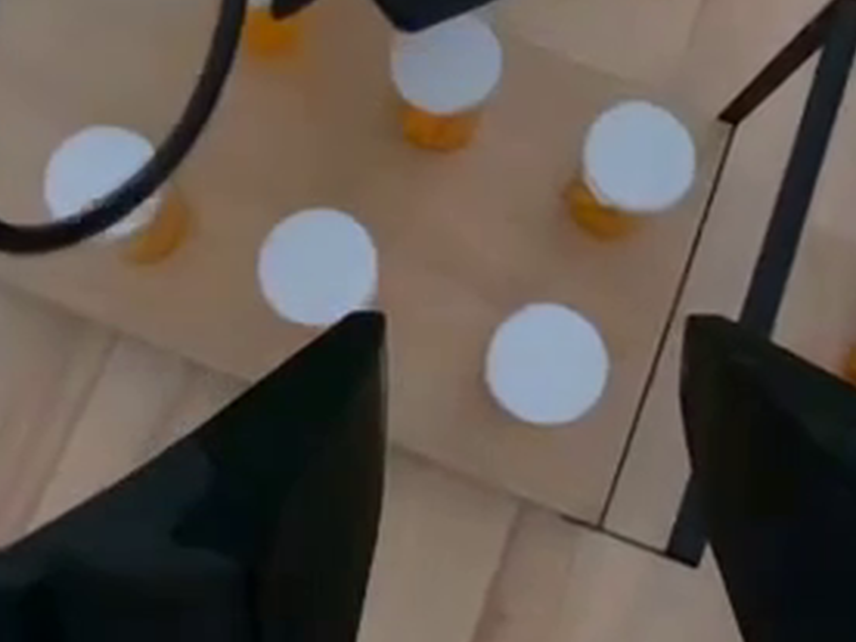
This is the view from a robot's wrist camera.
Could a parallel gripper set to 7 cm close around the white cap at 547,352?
Yep.
